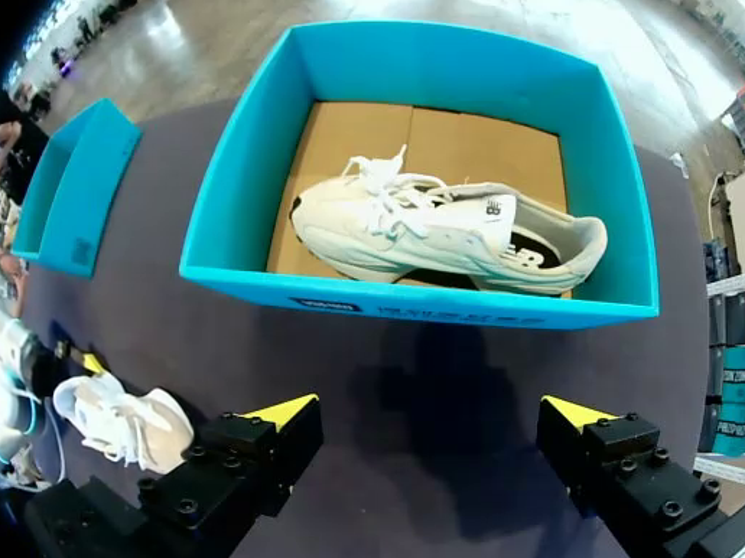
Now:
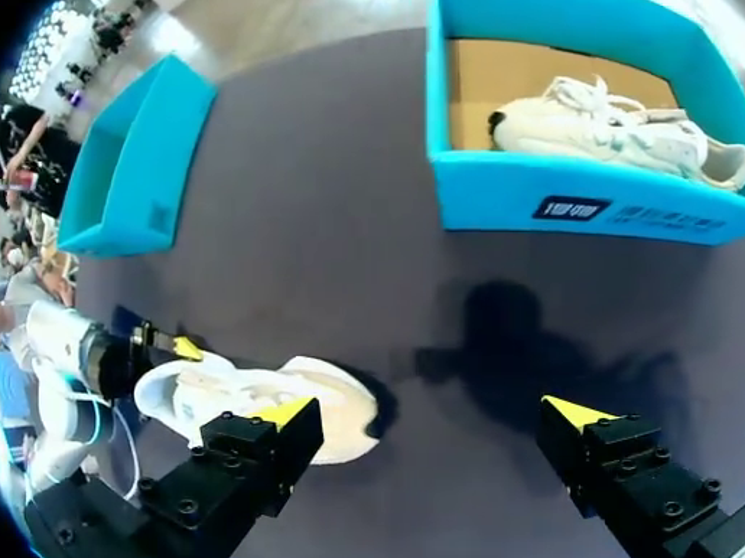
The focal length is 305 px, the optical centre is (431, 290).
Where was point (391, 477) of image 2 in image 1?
hidden
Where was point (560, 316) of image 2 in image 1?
[348, 394]
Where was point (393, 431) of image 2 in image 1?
hidden
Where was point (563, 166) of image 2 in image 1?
[261, 282]
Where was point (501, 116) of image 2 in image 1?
[299, 201]
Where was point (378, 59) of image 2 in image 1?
hidden
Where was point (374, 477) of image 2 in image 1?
hidden
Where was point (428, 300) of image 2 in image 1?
[240, 362]
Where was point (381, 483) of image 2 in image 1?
hidden
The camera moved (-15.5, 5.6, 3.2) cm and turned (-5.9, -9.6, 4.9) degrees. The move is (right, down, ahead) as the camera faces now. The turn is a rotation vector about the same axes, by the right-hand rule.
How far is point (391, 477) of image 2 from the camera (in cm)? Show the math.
Match in image 1: hidden, so can't triangulate
Depth ≈ 28.2 cm
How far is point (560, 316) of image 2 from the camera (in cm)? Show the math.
Match in image 1: (348, 394)
Lens distortion: too large to triangulate
Depth ≈ 28.2 cm
